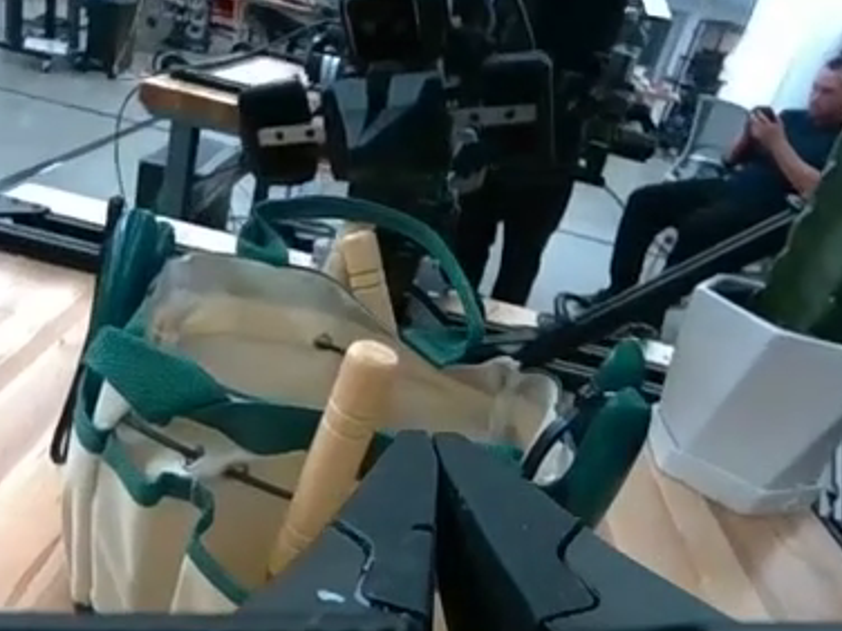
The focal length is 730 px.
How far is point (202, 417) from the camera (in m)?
0.269
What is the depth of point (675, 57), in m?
4.421
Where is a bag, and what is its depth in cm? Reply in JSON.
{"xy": [220, 327], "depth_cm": 33.1}
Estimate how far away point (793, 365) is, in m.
0.479
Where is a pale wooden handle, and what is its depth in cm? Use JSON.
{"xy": [361, 242], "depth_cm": 36.0}
